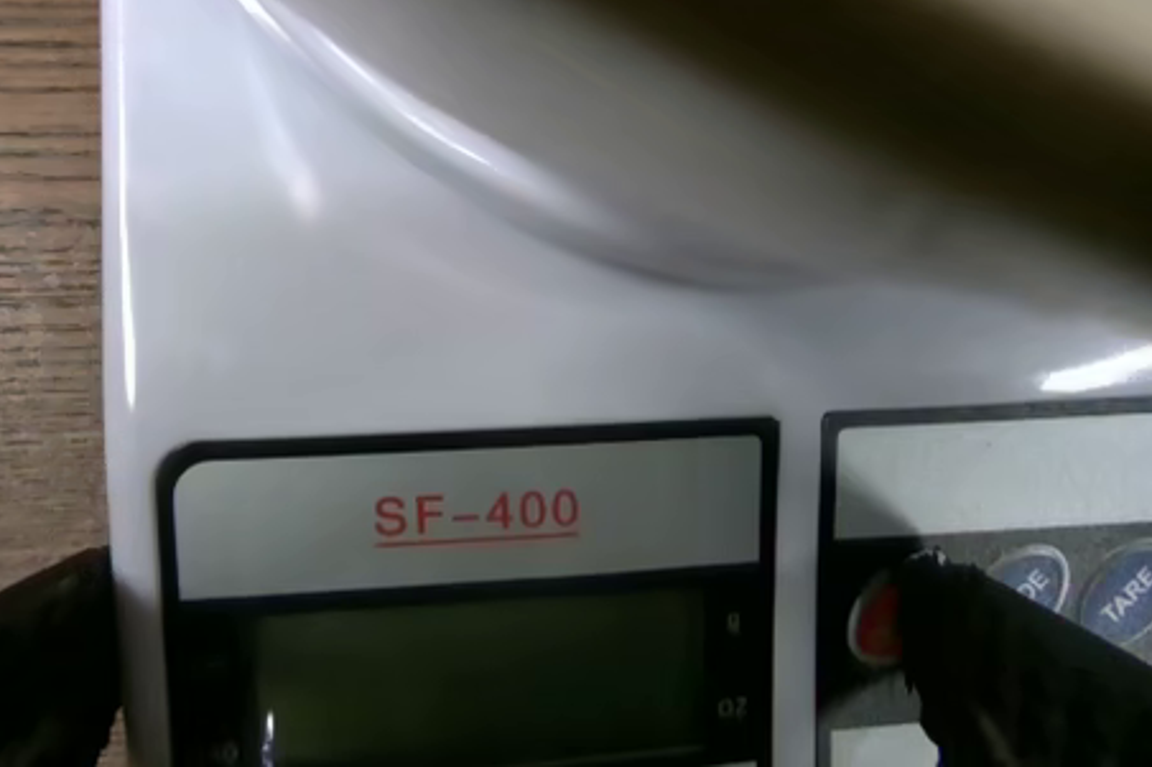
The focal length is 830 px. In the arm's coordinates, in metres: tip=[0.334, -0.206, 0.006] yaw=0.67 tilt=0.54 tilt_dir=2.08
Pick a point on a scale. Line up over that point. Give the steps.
Scale: at (516, 408)
Spot straight below the gripper: (528, 603)
Gap right in the image: about -0.002 m
Gap up in the image: about 0.022 m
Image right, in the arm's axes = (cos(yaw), sin(yaw)) = (cos(0.67), sin(0.67)) = (0.784, 0.621)
Image up, in the arm's axes = (-sin(yaw), cos(yaw)) = (-0.621, 0.784)
Move = gap right * image right + gap up * image up = -0.002 * (0.784, 0.621) + 0.022 * (-0.621, 0.784) = (-0.015, 0.016) m
New position = tip + move = (0.334, -0.206) + (-0.015, 0.016) = (0.319, -0.190) m
Distance to move = sqrt((-0.015)^2 + 0.016^2) = 0.022 m
Lined up already (within 0.02 m)? 0.022 >= 0.02, so no
